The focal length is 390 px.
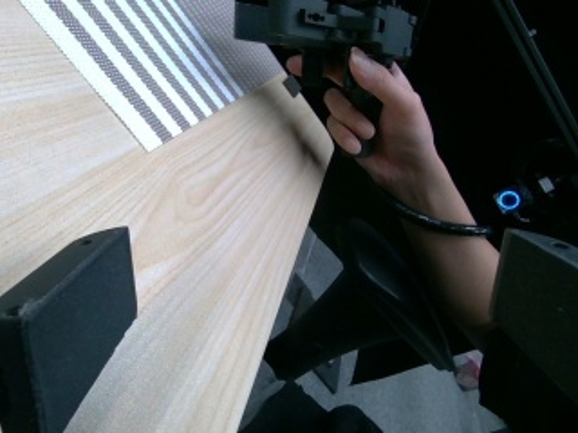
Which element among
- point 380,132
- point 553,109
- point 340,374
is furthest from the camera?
point 340,374

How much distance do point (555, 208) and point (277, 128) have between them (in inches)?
46.34

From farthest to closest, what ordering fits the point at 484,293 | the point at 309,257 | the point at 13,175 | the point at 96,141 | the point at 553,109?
1. the point at 309,257
2. the point at 553,109
3. the point at 484,293
4. the point at 96,141
5. the point at 13,175

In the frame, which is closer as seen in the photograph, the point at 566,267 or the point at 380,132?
the point at 566,267

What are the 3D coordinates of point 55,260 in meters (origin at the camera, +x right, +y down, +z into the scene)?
(-0.044, 0.008, 0.072)

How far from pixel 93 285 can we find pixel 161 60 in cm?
19.2

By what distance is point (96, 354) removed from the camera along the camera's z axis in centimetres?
7.6

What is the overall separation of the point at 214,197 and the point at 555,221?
1282 mm

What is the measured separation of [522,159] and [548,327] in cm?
130.8

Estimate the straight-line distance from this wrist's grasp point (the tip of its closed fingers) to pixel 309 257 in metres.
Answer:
1.597

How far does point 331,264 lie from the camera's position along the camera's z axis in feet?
6.094

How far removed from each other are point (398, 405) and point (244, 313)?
184.9 centimetres

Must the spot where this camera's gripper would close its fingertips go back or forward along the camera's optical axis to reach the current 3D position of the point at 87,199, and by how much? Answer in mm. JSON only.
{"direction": "forward", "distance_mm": 25}

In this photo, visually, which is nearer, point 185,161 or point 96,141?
point 96,141

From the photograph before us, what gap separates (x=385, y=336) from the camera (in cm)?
45.7

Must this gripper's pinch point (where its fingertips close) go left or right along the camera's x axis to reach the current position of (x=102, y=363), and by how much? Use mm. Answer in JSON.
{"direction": "left", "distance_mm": 45}

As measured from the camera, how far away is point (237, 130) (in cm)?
26.8

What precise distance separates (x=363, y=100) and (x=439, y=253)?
16.1cm

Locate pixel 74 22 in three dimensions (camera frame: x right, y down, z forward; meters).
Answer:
(-0.101, -0.092, 0.181)

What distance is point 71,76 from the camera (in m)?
0.162

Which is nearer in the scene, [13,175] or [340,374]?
[13,175]

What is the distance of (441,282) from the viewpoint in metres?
0.386

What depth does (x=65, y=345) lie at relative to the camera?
6.5cm

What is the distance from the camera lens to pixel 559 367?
7.6 cm

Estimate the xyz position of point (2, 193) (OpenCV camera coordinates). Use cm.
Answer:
(-8.6, -0.7, 11.5)

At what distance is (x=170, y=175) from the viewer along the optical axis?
0.604 ft

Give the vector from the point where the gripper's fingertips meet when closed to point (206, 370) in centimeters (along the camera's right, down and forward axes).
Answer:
(-3.7, 5.0, 3.1)
